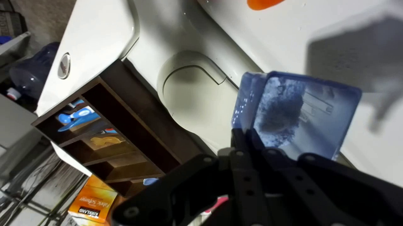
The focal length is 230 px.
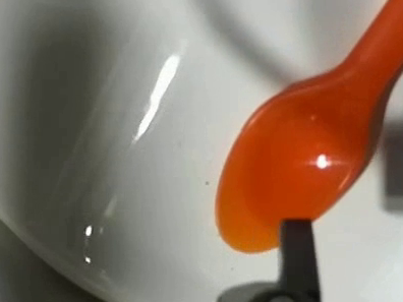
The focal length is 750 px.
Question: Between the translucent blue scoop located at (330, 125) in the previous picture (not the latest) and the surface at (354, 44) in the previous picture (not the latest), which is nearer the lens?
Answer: Weighing the surface at (354, 44) in the previous picture (not the latest) against the translucent blue scoop located at (330, 125) in the previous picture (not the latest) for camera distance, the nearer is the translucent blue scoop located at (330, 125) in the previous picture (not the latest).

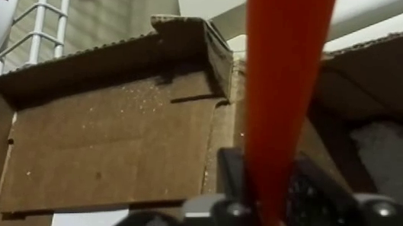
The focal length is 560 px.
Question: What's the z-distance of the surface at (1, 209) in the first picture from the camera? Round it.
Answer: The camera sees the surface at (1, 209) in the first picture at a depth of 177 cm.

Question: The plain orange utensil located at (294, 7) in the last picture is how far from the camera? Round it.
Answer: Judging by eye, the plain orange utensil located at (294, 7) in the last picture is 11 cm from the camera.

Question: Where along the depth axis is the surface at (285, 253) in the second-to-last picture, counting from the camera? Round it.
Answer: In camera coordinates, the surface at (285, 253) in the second-to-last picture has a depth of 15 cm.

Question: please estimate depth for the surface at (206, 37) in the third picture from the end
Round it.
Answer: The surface at (206, 37) in the third picture from the end sits 28 cm from the camera.

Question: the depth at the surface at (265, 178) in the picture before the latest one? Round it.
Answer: Measured from the camera, the surface at (265, 178) in the picture before the latest one is 20 cm away.

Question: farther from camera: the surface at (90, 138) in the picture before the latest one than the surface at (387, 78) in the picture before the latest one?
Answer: Yes

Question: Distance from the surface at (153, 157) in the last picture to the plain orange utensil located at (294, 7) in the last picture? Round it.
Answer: The plain orange utensil located at (294, 7) in the last picture and the surface at (153, 157) in the last picture are 19 cm apart.

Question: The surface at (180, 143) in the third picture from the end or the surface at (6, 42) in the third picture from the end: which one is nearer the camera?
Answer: Comparing the surface at (180, 143) in the third picture from the end with the surface at (6, 42) in the third picture from the end, the nearer to the camera is the surface at (180, 143) in the third picture from the end.

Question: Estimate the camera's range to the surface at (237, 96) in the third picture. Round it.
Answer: The surface at (237, 96) in the third picture is at a depth of 29 cm.

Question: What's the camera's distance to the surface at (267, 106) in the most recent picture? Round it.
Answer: The depth of the surface at (267, 106) in the most recent picture is 13 cm.

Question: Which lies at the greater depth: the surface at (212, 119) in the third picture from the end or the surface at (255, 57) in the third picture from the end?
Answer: Between the surface at (212, 119) in the third picture from the end and the surface at (255, 57) in the third picture from the end, the one lying at greater depth is the surface at (212, 119) in the third picture from the end.

